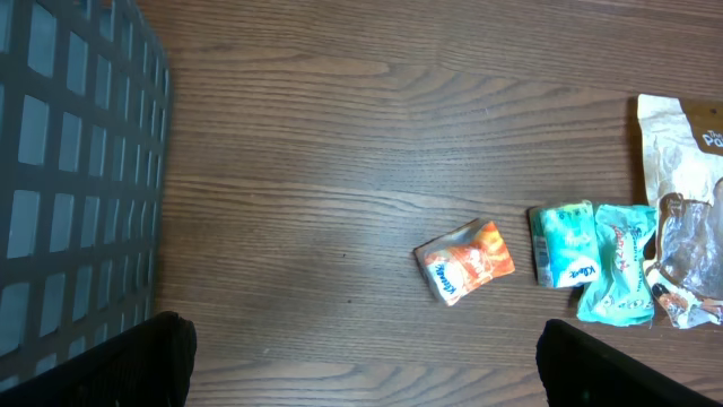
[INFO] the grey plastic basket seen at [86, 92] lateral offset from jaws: 13 centimetres to the left
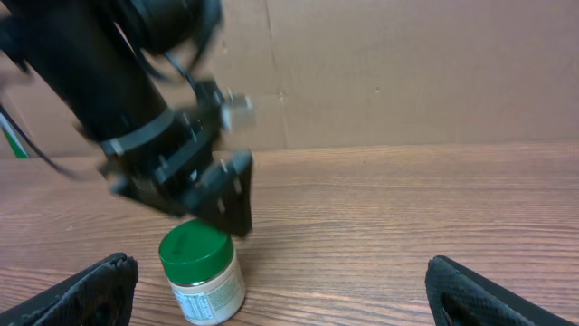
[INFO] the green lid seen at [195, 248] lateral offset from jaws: 8 centimetres to the left
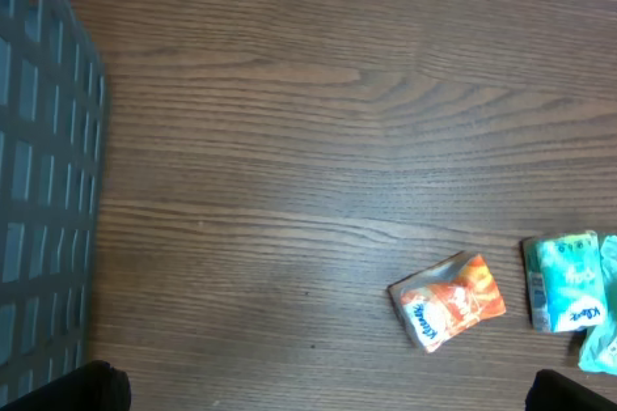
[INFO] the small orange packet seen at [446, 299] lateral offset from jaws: 9 centimetres to the right
